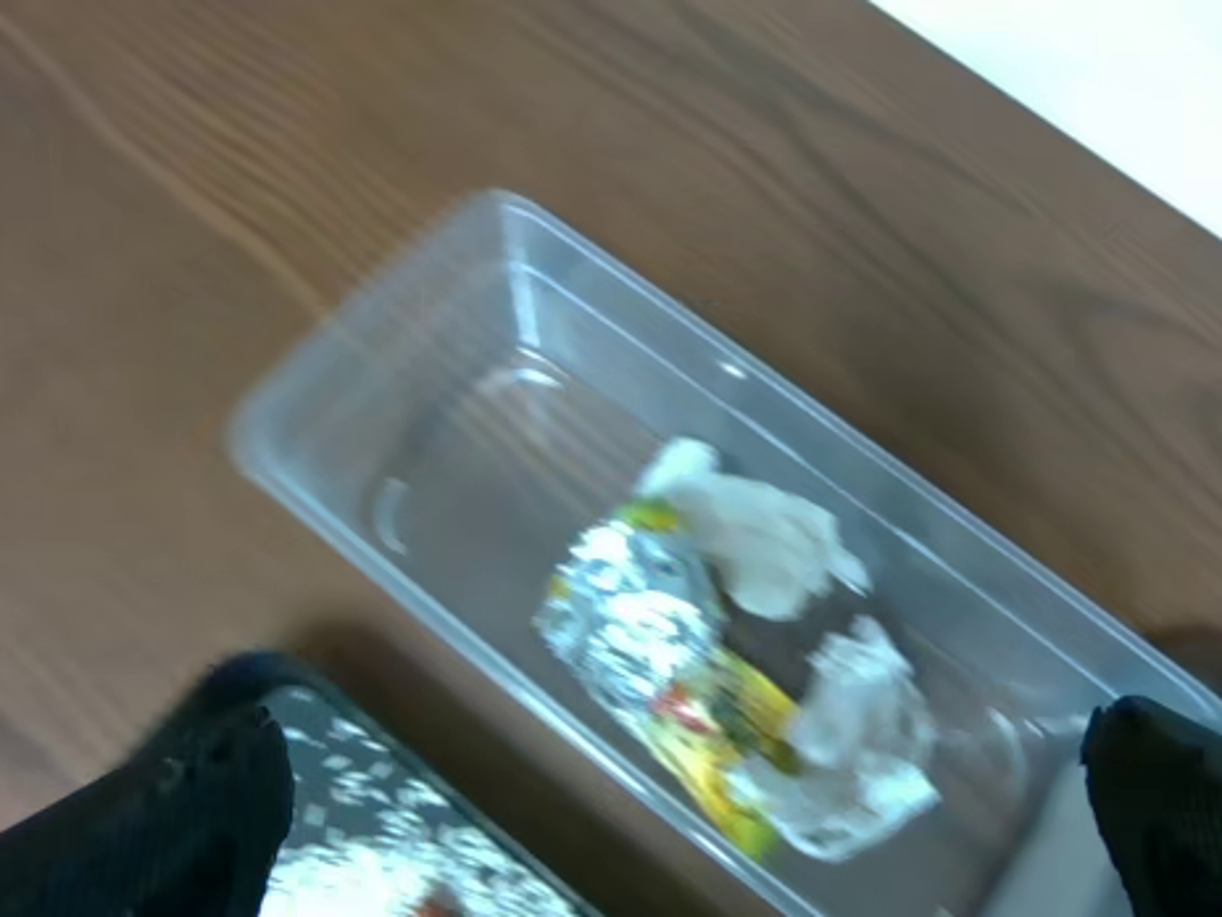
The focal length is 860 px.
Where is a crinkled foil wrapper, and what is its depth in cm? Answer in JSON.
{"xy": [633, 612], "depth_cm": 31.3}
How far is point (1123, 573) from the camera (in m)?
0.39
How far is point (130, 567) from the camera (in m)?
0.34
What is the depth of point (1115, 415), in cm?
41.9
